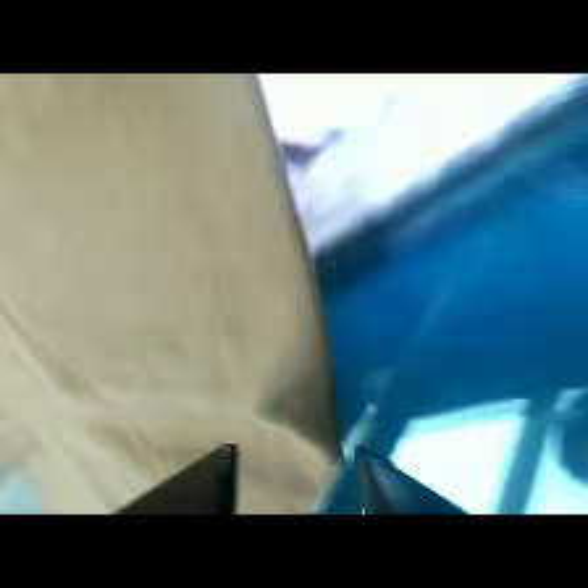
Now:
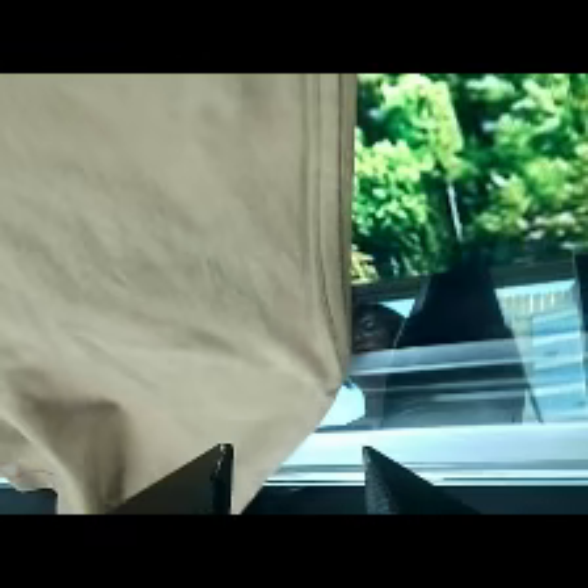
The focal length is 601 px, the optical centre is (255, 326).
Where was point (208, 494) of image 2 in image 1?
on the gripper
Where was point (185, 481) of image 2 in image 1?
on the gripper
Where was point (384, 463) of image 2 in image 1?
on the gripper
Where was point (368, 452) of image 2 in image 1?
on the gripper
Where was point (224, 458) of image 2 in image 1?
on the gripper
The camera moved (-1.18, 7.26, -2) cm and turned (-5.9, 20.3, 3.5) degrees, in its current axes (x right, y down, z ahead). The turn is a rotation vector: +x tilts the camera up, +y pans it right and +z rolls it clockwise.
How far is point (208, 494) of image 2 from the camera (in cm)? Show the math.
In image 1: it moves with the camera, so can't triangulate
Depth by eye ≈ 16.3 cm
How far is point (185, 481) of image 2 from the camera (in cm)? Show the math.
In image 1: it moves with the camera, so can't triangulate
Depth by eye ≈ 15.8 cm
